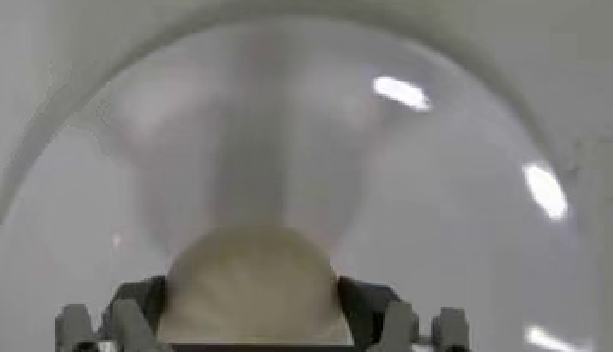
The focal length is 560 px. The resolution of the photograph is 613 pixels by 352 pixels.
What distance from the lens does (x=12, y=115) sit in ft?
0.916

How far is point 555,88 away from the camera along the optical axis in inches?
13.98

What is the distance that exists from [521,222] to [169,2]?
23.2 centimetres

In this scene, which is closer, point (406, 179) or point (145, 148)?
point (145, 148)

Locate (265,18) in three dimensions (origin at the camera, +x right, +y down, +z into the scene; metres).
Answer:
(-0.023, -0.087, 0.308)

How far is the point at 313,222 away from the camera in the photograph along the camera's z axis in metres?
0.316

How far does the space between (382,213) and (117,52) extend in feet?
0.562

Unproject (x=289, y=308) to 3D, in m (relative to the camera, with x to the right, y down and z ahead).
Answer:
(-0.008, 0.052, 0.224)

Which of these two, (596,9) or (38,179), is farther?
(596,9)

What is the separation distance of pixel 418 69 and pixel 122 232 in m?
0.179

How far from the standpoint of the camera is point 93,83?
289mm

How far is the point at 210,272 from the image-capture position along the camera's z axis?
0.223 m

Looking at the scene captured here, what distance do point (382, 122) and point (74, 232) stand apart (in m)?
0.174

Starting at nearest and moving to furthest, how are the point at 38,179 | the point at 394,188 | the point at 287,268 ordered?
1. the point at 287,268
2. the point at 38,179
3. the point at 394,188

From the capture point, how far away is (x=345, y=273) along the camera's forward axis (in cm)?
32.3

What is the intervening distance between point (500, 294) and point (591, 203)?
8.1 centimetres

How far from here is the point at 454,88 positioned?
1.050ft

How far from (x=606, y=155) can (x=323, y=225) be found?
0.181m

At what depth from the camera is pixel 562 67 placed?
0.356 metres

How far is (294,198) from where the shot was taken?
31.2 centimetres

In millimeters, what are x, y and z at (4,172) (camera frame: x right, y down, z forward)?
(-161, -2, 279)

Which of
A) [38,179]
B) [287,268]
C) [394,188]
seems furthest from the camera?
[394,188]

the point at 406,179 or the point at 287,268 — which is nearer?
the point at 287,268
